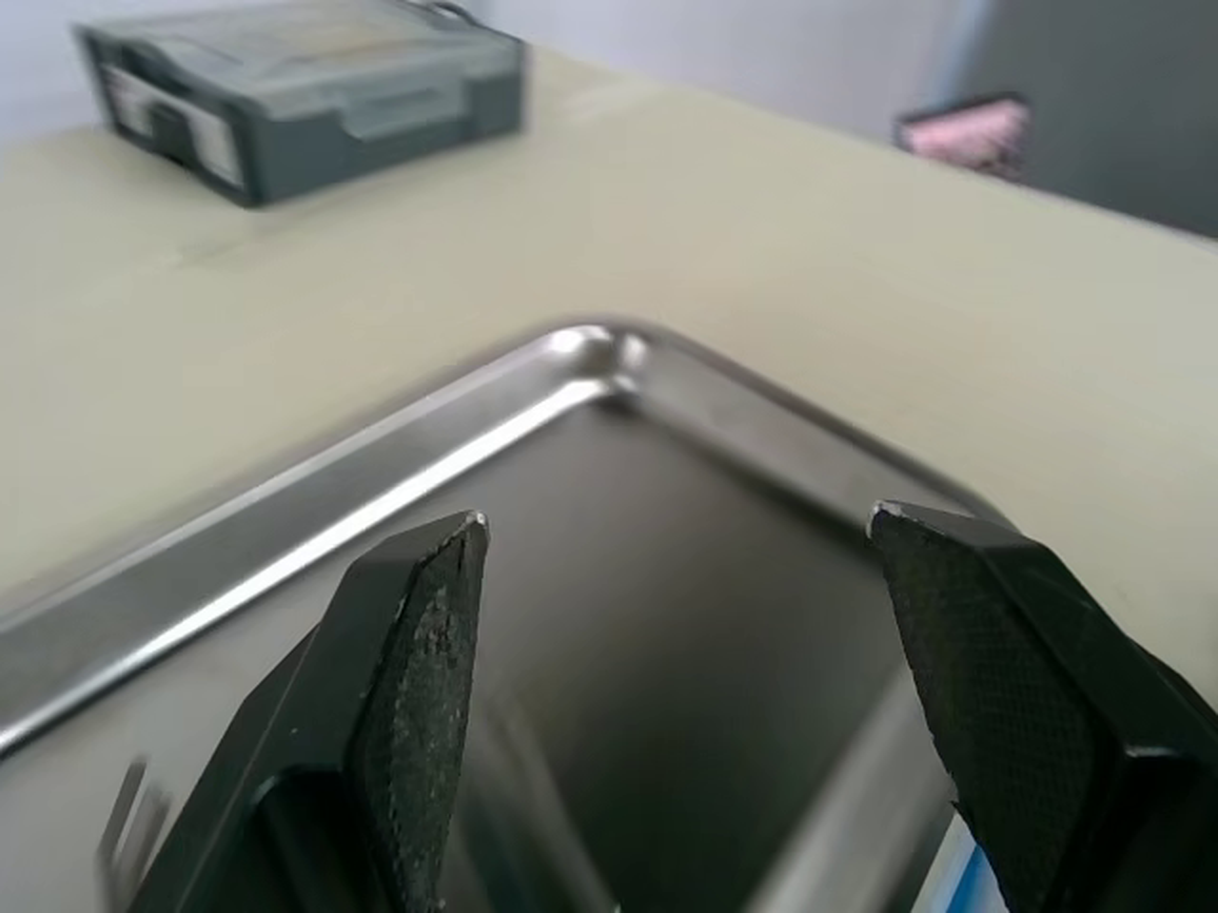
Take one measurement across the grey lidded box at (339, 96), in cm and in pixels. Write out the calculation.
Actual size: about 27.2 cm
Edges: (109, 122), (523, 76)
Size in pixels = sqrt((523 - 109)^2 + (122 - 76)^2) = 417 px
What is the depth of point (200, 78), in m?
0.399
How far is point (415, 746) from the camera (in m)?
0.067
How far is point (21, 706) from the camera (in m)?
0.187
